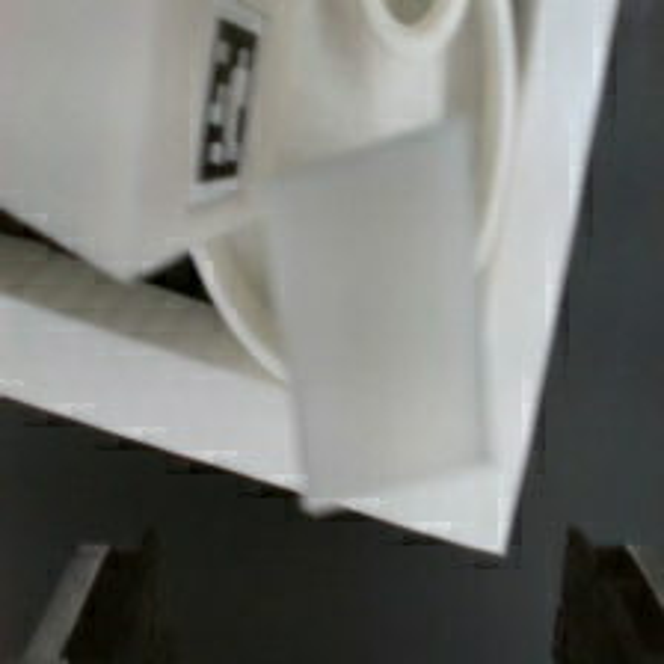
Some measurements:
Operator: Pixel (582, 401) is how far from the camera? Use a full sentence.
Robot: In camera coordinates, pixel (582, 401) has a depth of 183mm.
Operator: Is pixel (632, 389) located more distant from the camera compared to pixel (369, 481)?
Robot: yes
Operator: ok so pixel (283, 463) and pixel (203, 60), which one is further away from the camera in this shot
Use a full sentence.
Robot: Comparing how far pixel (283, 463) and pixel (203, 60) are from the camera, the farther is pixel (283, 463).
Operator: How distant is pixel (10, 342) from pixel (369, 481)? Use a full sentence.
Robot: Measured point to point, pixel (369, 481) and pixel (10, 342) are 128mm apart.
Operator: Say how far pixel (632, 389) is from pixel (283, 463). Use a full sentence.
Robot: Pixel (632, 389) and pixel (283, 463) are 135mm apart.
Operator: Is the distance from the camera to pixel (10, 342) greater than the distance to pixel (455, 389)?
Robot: yes
